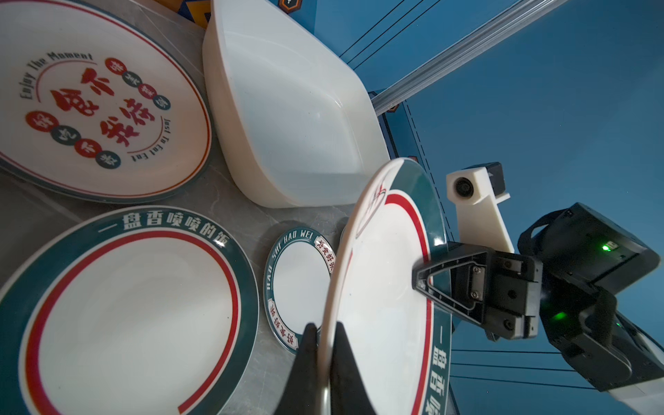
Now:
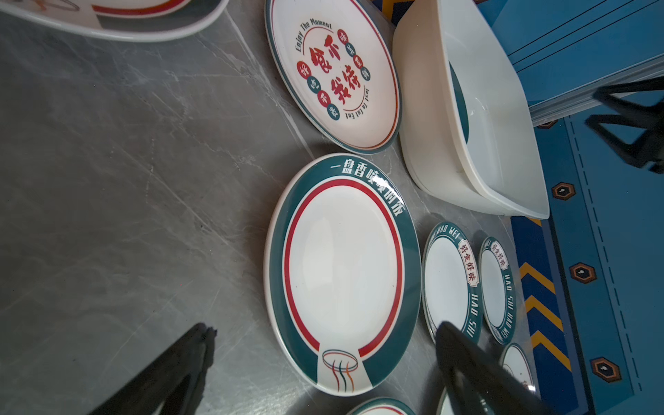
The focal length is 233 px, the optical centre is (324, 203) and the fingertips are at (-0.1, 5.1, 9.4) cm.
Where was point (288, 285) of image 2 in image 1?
[38, 394]
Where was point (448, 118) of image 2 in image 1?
[245, 140]
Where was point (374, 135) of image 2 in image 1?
[179, 171]
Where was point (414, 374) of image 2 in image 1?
[273, 386]
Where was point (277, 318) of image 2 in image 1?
out of view
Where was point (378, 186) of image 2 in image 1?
[188, 225]
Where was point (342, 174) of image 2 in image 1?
[126, 231]
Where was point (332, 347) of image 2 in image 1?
out of view
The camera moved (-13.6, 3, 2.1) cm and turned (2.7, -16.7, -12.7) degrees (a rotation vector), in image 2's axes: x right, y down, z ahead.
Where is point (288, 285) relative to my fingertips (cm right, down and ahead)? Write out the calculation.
Same point in image 1: (38, 394)
Lens distortion: small
Without the rotation = (38, 394) rotated by (-2.7, 16.7, 12.7) degrees = (136, 314)
Parallax in x = 136 − 288 = -152 px
Pixels from centre = 136 − 324 = -188 px
Depth = (focal length × move right − pixels from centre × move ahead) ÷ parallax = (233 × (-13.6) − (-188) × 2.1) ÷ (-152) = (-3168.8 − (-394.8)) ÷ (-152) = -2774 ÷ (-152) = 18.2 cm
Right of the camera ≈ -2.8 cm
Down from the camera ≈ 6.0 cm
Offset = (right, down, depth) − fingertips = (-2.8, 6.0, 18.2) − (-0.1, 5.1, 9.4) = (-2.7, 0.9, 8.8) cm
Would closing now pinch that exact spot? no
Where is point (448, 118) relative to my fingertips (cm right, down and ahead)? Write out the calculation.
Same point in image 1: (245, 140)
Lens distortion: small
Without the rotation = (245, 140) rotated by (-2.7, 16.7, 12.7) degrees = (329, 147)
Parallax in x = 329 − 448 = -119 px
Pixels from centre = 329 − 324 = 5 px
Depth = (focal length × move right − pixels from centre × move ahead) ÷ parallax = (233 × (-13.6) − 5 × 2.1) ÷ (-119) = (-3168.8 − 10.5) ÷ (-119) = -3179.3 ÷ (-119) = 26.7 cm
Right of the camera ≈ 14.3 cm
Down from the camera ≈ -9.2 cm
Offset = (right, down, depth) − fingertips = (14.3, -9.2, 26.7) − (-0.1, 5.1, 9.4) = (14.4, -14.3, 17.3) cm
Would closing now pinch that exact spot? no
